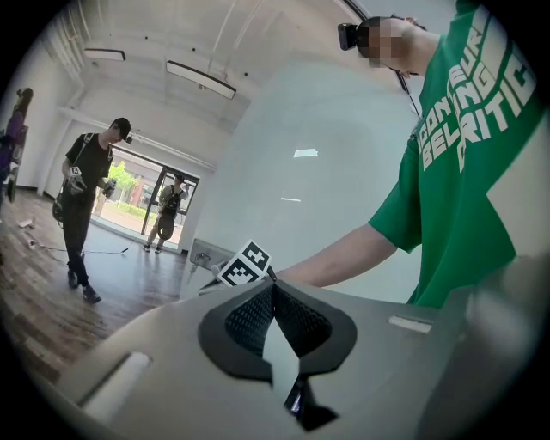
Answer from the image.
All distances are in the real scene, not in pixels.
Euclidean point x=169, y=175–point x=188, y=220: 109.9 cm
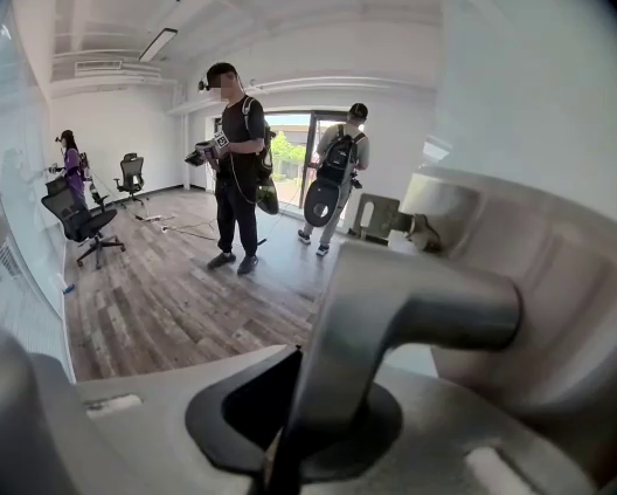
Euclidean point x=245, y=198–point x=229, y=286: 72.8 cm
